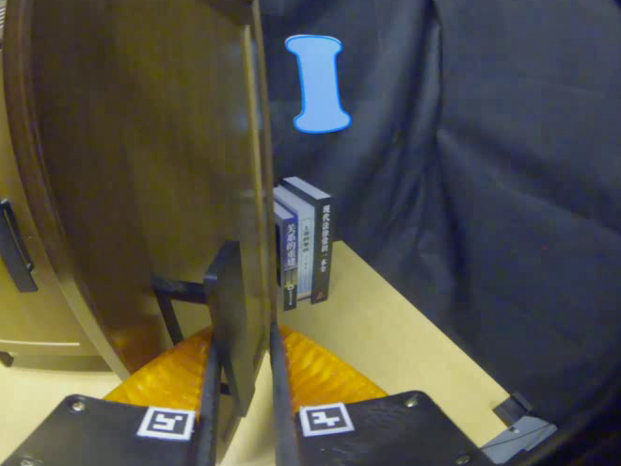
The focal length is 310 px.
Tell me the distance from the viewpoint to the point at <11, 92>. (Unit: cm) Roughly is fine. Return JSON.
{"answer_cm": 5}
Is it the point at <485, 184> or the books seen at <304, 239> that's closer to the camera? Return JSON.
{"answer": "books seen at <304, 239>"}
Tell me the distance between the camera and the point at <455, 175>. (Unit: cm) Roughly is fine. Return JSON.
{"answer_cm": 86}
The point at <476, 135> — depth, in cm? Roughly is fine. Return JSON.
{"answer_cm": 76}
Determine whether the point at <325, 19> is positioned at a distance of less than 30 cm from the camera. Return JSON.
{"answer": false}
